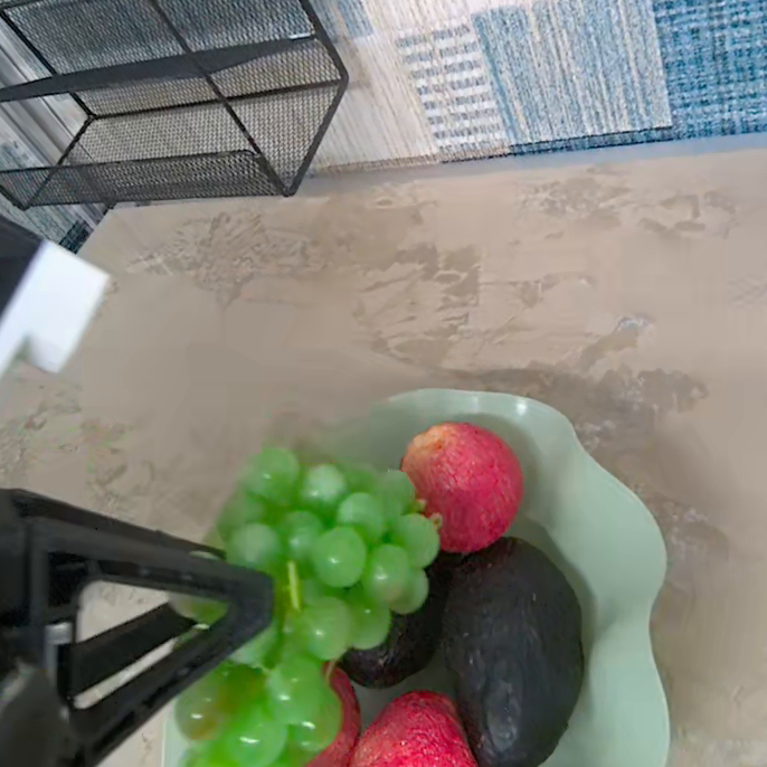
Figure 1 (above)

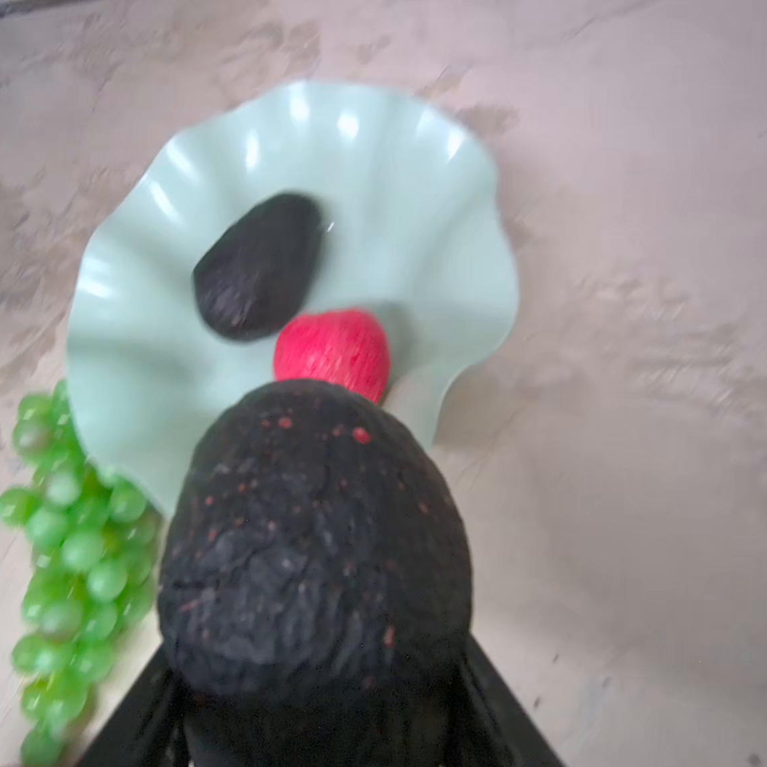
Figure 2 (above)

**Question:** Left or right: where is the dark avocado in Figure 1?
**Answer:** Right.

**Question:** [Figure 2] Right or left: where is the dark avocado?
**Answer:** Left.

